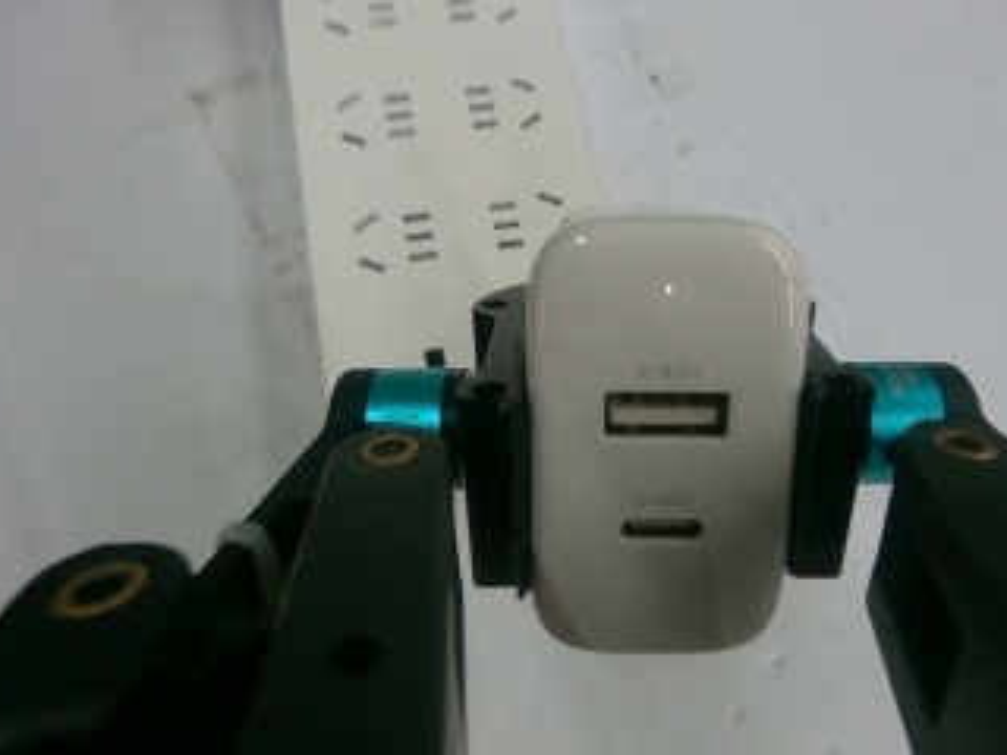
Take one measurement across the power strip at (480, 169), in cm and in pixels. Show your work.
True span ≈ 8.6 cm
Edge pixels: (303, 191), (590, 157)
Span in the image = √((590 − 303)² + (191 − 157)²) = 289 px
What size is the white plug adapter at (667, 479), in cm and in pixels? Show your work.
True span ≈ 6.0 cm
Edge pixels: (667, 218), (667, 649)
Span in the image = 649 − 218 = 431 px
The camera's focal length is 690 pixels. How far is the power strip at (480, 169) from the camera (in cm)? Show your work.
Depth = focal length × true span ÷ span in the image = 690 × 8.6 ÷ 289 = 20.5 cm
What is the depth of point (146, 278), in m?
0.21
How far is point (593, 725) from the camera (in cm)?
18.9
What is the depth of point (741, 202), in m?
0.25
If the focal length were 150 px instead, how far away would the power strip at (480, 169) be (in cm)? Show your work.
Depth = focal length × true span ÷ span in the image = 150 × 8.6 ÷ 289 = 4.5 cm
